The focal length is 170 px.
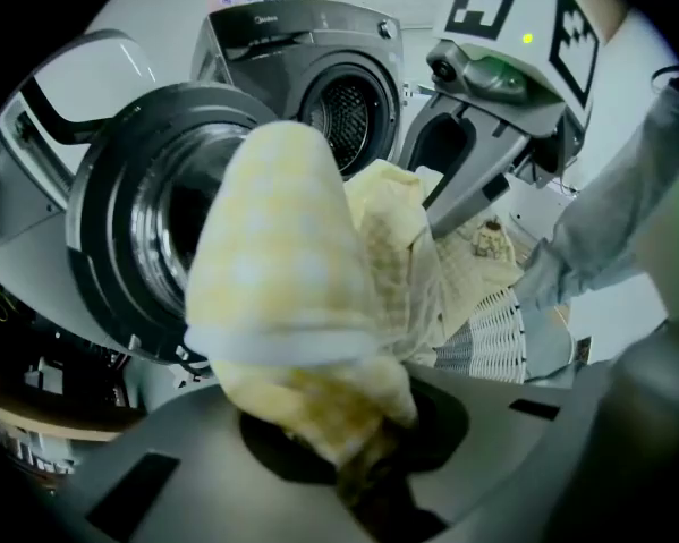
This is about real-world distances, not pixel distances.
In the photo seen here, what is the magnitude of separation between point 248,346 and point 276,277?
2.4 cm

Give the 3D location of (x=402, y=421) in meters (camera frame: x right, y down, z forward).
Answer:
(0.024, 0.059, 0.052)

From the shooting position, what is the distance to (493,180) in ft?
0.23

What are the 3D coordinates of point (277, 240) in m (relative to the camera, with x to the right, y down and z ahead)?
(-0.020, -0.010, 0.053)

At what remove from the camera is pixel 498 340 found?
221 mm

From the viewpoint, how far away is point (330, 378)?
52 millimetres

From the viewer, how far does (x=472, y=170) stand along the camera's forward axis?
0.248 feet

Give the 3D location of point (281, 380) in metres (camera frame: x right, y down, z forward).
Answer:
(-0.019, 0.036, 0.049)

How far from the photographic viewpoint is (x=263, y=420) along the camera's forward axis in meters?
0.05

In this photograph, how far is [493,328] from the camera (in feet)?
0.78

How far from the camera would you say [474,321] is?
292 millimetres

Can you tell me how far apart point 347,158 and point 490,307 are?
0.72m

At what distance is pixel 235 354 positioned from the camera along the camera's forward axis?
4.8 cm

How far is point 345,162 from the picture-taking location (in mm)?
651

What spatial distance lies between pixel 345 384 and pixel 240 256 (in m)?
0.06

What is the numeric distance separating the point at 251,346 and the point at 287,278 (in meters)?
0.03

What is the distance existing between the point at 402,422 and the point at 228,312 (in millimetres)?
76
